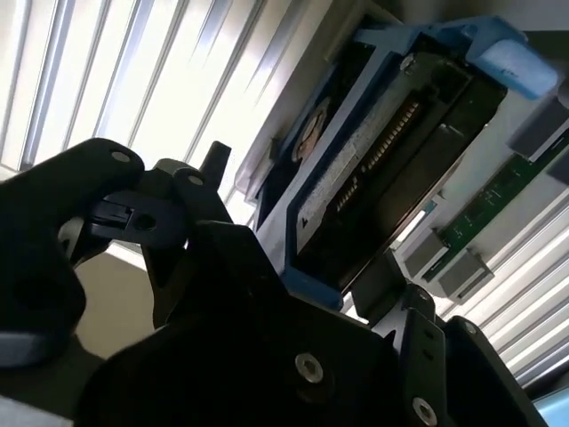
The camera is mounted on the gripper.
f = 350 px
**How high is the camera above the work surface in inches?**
About 9.3in

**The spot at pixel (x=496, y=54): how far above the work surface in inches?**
About 6.3in

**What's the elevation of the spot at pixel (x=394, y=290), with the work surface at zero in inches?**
About 5.6in

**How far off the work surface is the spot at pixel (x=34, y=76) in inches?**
About 0.0in

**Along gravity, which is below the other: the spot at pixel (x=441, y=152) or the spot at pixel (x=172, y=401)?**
The spot at pixel (x=441, y=152)

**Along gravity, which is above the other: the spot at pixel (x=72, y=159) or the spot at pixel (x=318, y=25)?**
The spot at pixel (x=72, y=159)

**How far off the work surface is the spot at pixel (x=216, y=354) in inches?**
About 7.5in

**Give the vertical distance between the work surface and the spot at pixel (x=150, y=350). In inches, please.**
About 7.6in

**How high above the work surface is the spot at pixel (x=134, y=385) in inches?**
About 7.9in

